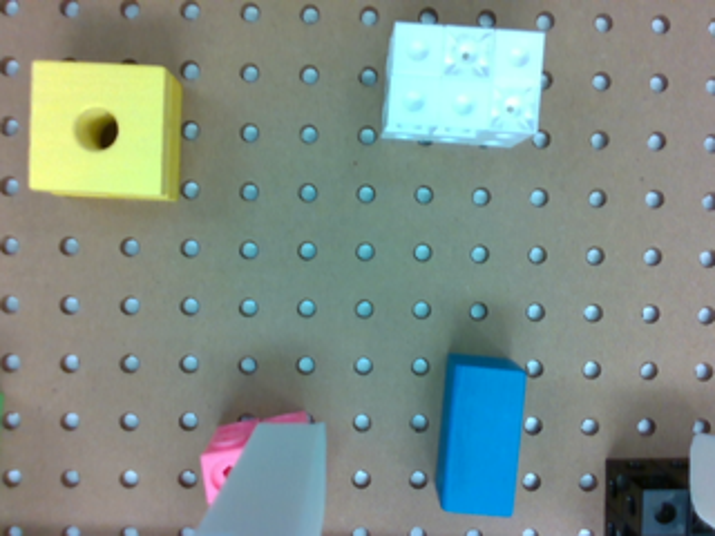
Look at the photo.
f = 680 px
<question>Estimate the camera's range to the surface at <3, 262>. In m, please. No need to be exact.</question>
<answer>0.29 metres from the camera.</answer>
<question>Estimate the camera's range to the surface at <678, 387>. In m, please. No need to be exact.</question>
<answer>0.30 metres from the camera.</answer>
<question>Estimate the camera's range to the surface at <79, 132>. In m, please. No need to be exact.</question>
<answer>0.26 metres from the camera.</answer>
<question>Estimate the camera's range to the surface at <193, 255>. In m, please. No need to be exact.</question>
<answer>0.29 metres from the camera.</answer>
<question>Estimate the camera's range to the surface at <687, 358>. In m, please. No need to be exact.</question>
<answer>0.30 metres from the camera.</answer>
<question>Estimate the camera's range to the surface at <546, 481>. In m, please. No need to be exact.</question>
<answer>0.30 metres from the camera.</answer>
